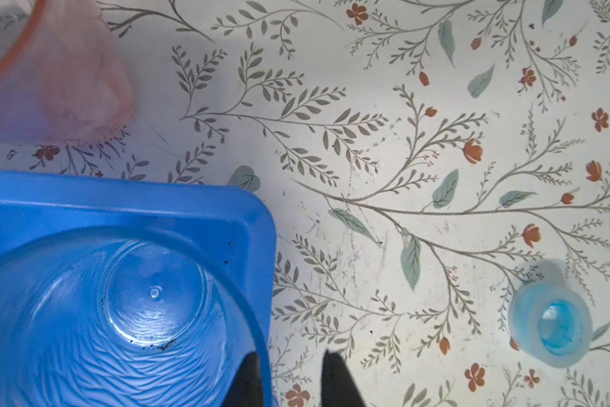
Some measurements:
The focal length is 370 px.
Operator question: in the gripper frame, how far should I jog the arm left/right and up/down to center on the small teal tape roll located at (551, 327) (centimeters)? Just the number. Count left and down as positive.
-18.6, 12.6
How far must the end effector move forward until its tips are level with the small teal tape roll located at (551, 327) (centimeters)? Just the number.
12.0
